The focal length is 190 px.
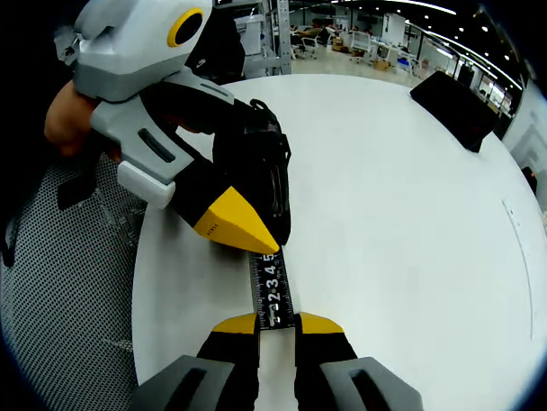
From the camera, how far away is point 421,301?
110mm

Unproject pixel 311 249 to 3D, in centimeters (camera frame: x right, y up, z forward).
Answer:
(3.1, -3.5, 14.8)

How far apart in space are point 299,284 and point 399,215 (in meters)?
0.12

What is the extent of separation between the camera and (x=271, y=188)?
4.75 inches

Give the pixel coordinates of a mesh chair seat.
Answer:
[61, 288]

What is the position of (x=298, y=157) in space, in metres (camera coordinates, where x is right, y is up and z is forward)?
(0.027, 0.054, 0.206)

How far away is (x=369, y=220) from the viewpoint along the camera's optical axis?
0.16m

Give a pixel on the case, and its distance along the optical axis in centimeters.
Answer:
[259,175], 11.8 centimeters

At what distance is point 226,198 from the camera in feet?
0.34

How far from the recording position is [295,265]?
0.14 metres

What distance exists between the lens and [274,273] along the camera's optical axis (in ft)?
0.39

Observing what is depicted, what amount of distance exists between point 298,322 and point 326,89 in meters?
0.39

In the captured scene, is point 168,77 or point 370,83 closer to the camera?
point 168,77

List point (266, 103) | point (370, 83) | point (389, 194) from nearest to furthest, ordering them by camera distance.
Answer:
point (389, 194) < point (266, 103) < point (370, 83)

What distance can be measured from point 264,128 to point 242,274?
110 mm

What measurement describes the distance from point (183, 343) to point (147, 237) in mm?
113

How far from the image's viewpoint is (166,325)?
0.12 metres

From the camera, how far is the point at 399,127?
0.24 metres

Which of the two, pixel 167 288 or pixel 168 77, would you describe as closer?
pixel 168 77
